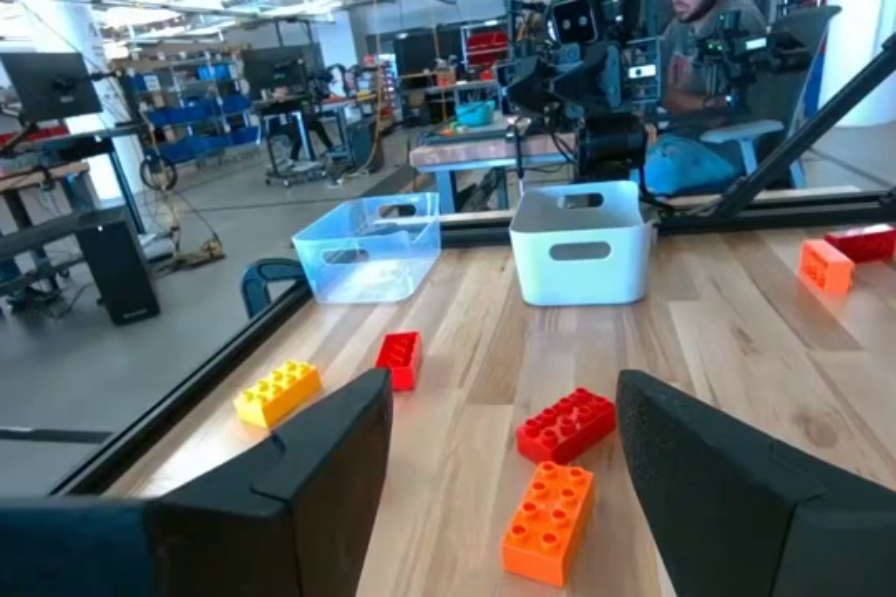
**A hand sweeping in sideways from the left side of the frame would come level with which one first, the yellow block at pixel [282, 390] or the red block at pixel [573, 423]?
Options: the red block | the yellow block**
the yellow block

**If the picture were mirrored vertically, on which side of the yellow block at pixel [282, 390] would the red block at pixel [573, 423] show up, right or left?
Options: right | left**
right

